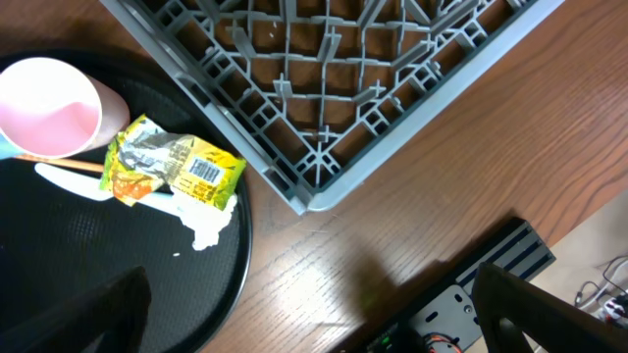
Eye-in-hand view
(1) From the camera's own point of view, is the round black tray near [75, 239] toward its right or left?
A) right
B) left
Solution: B
(2) Which direction, left or right, would a camera pan that heads away from the thin wooden stick near [96, 170]?
A) right
B) left
Solution: A
(3) With 12 o'clock as straight ahead, which is closer to the direction of the round black tray near [75, 239] for a viewer at the camera looking where it looks: 3 o'clock or 9 o'clock?
A) 3 o'clock
B) 9 o'clock
Solution: B
(4) If a grasp were aimed at the exact centre of this view, on which side of the thin wooden stick near [96, 170] would the gripper close, left or right?
A) right
B) left
Solution: A
